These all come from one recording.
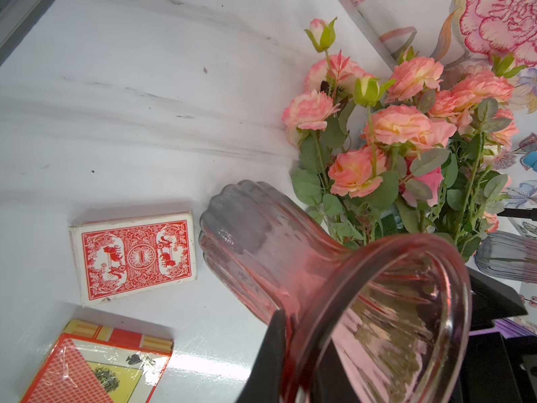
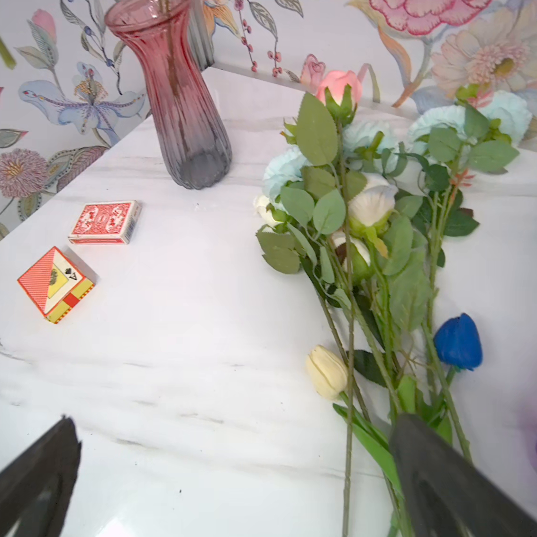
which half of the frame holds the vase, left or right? Left
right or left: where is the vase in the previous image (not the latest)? Right
